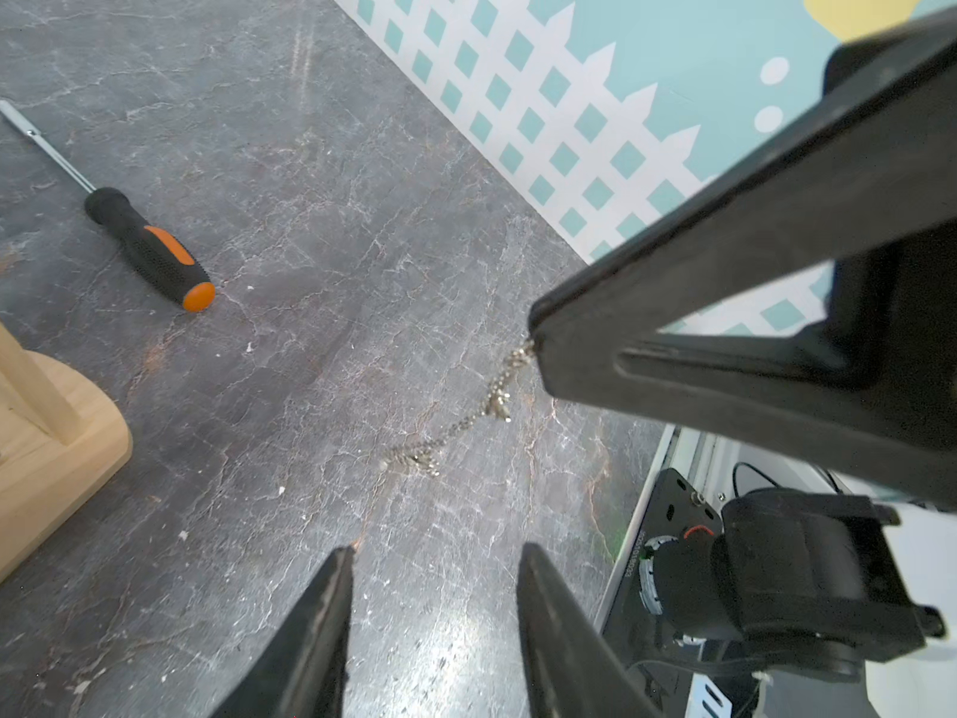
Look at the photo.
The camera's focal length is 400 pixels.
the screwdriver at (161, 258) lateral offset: Left: 0.175 metres
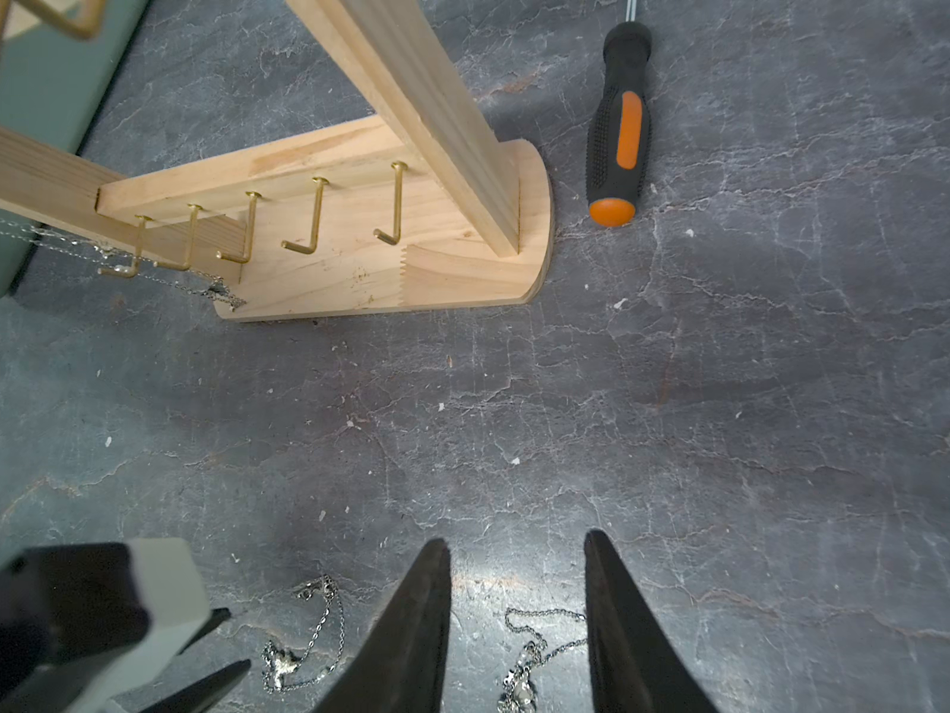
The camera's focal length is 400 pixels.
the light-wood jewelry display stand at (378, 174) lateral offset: Left: 0.060 metres
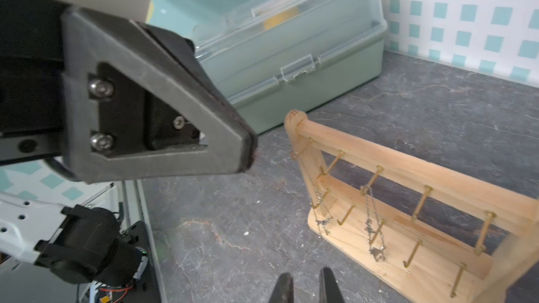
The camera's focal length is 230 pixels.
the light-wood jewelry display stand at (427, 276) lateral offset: Right: 0.149 metres
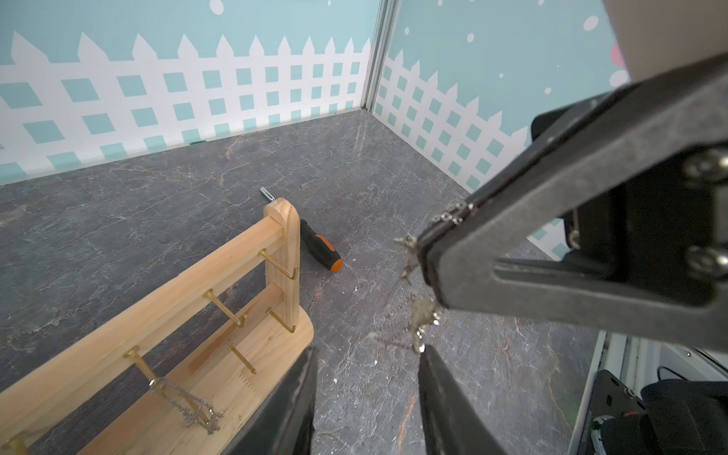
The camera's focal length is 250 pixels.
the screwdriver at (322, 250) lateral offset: Left: 0.065 metres
